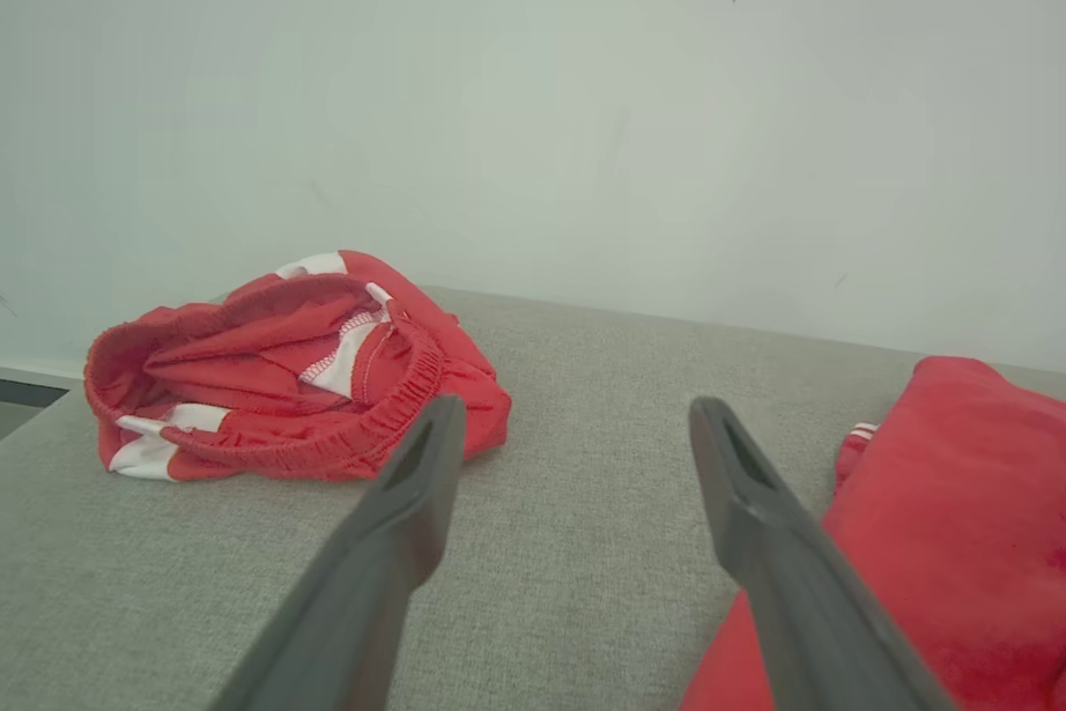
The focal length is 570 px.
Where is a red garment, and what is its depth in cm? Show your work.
Location: (275, 383)
Edge pixels: (99, 417), (470, 340)
Size in the image = √((470 - 99)² + (417 - 340)²) = 379 px
Real size ≈ 17.2 cm
Distance from the camera = focal length · real size / size in the image = 570 · 17.2 / 379 = 25.9 cm
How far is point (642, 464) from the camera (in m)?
0.280
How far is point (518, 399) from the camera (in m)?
0.323
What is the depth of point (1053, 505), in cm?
23.5
